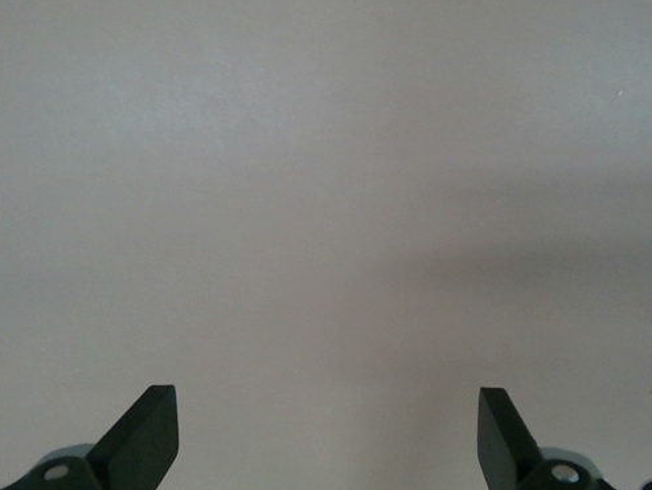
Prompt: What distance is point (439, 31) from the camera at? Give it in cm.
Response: Its depth is about 57.0 cm.

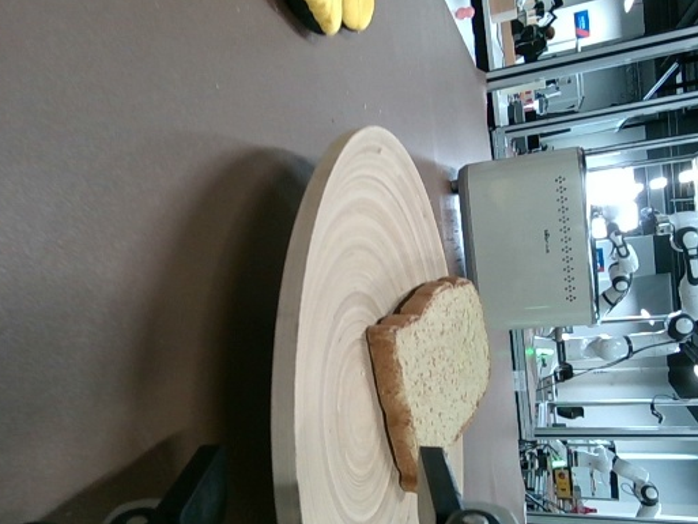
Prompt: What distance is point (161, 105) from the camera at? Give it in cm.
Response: Its depth is about 18.7 cm.

